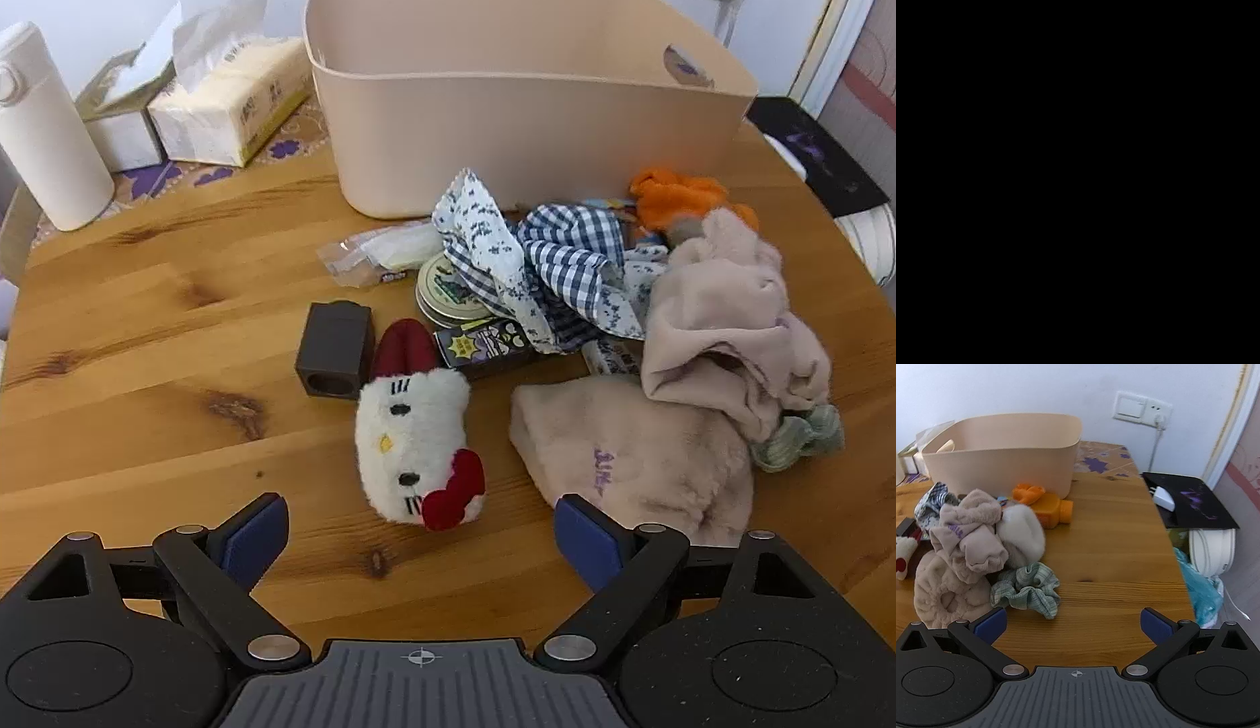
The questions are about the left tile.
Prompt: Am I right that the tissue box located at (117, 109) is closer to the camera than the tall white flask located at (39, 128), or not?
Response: no

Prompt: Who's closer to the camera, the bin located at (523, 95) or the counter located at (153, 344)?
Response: bin

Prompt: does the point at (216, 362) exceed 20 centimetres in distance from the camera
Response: yes

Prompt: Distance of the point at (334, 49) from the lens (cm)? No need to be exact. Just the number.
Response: 35

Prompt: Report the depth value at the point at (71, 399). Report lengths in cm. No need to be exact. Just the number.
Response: 25

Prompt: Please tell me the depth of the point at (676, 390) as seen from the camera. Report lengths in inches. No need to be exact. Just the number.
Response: 8

